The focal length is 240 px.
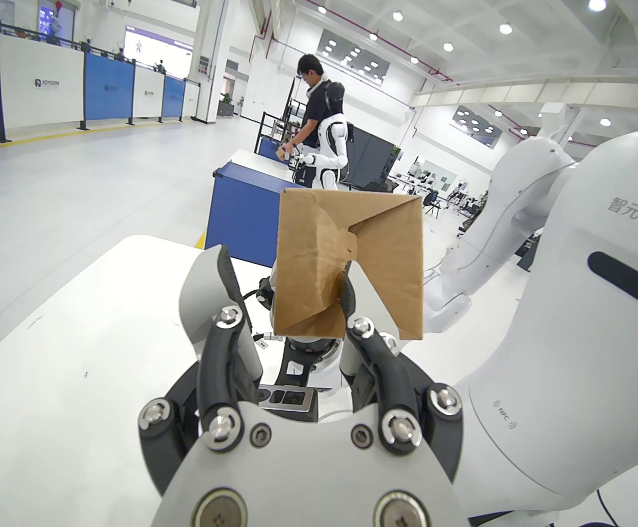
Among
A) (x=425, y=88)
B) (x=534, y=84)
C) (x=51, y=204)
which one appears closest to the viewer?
(x=51, y=204)

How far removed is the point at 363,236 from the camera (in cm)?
13.9

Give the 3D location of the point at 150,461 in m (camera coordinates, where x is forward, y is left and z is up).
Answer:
(0.063, 0.045, -0.054)

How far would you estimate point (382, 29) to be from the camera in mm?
5738

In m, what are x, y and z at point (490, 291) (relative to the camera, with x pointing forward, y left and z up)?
(3.850, -2.979, -0.343)

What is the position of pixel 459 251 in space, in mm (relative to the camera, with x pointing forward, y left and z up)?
(445, -283, 35)

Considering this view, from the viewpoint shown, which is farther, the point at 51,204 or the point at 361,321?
the point at 51,204

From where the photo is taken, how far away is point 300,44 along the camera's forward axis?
19.955 feet

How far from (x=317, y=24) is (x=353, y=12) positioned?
95.1 cm

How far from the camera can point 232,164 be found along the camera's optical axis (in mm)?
1226

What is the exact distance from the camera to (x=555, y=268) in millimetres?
267

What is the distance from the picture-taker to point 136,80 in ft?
12.923

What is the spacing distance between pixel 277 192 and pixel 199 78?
662.8 centimetres

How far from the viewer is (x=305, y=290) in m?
0.126

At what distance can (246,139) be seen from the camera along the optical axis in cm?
583.1

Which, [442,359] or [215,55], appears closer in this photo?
[442,359]

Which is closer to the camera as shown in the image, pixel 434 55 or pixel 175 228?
pixel 175 228

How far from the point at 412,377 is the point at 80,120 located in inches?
197.61

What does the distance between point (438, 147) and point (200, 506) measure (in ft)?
27.137

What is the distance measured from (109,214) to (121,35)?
595.5cm

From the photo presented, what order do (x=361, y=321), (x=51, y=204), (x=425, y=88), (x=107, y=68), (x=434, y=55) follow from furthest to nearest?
(x=425, y=88) → (x=434, y=55) → (x=107, y=68) → (x=51, y=204) → (x=361, y=321)

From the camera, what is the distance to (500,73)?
17.239 ft

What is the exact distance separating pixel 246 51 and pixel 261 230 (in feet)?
25.603
